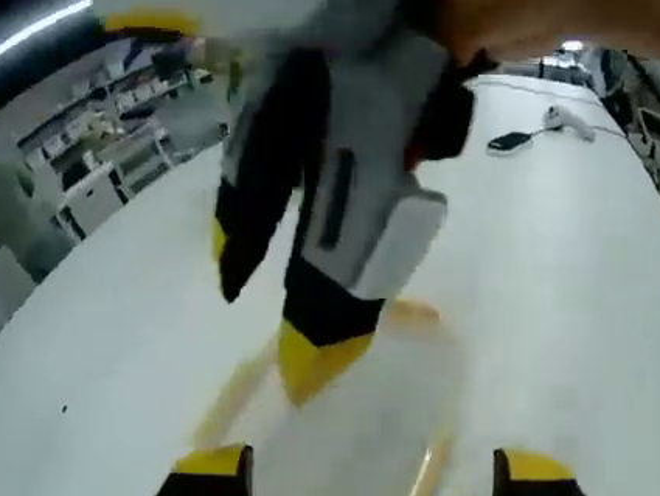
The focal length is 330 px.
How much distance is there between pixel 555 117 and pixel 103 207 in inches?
118.04

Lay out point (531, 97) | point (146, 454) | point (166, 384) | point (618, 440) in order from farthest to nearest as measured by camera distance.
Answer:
point (531, 97) > point (166, 384) > point (146, 454) > point (618, 440)

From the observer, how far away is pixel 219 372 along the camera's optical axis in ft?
0.836

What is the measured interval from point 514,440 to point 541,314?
0.112 metres

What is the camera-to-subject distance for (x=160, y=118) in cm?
191.4

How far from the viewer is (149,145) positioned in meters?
2.558

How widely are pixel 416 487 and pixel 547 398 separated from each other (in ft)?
0.346

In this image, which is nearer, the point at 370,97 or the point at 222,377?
the point at 370,97

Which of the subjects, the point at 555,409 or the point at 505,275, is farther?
the point at 505,275

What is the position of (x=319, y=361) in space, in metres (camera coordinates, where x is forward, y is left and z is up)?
(0.102, 0.004, -0.036)

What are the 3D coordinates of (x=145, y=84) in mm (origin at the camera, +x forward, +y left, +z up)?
(4490, 3237, 2907)

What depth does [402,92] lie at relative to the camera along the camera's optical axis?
0.066 m

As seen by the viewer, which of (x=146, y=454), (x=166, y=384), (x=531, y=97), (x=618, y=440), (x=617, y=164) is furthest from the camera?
(x=531, y=97)

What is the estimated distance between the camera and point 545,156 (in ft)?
1.475

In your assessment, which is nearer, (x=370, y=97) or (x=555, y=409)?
(x=370, y=97)

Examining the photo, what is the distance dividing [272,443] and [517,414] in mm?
167

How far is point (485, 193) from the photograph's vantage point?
0.384 m

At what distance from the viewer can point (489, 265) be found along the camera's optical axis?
28.0 centimetres

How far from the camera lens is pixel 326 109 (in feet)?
0.266

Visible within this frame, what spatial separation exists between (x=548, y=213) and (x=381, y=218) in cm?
34.6

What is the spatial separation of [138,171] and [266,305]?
287.3cm

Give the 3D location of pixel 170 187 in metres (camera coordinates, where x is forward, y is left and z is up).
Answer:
(0.788, 0.425, 0.172)

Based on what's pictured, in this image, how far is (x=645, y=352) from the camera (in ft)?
0.512
